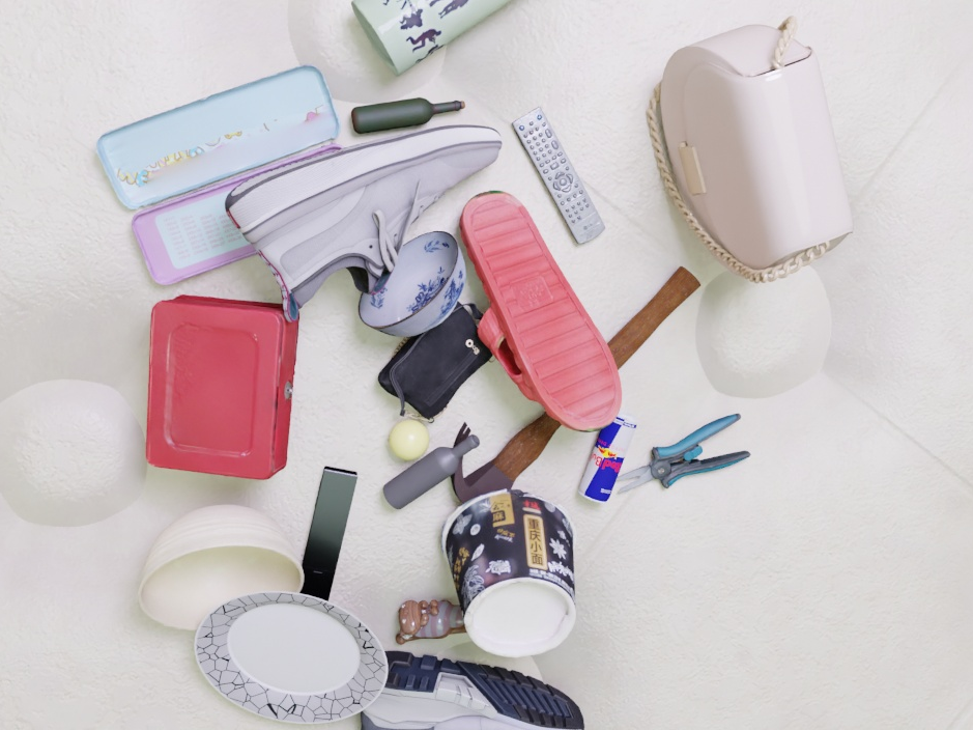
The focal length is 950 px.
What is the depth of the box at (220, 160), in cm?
86.9
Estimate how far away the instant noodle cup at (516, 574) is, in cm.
92.1
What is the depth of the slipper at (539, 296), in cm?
90.3
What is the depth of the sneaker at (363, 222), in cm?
84.2
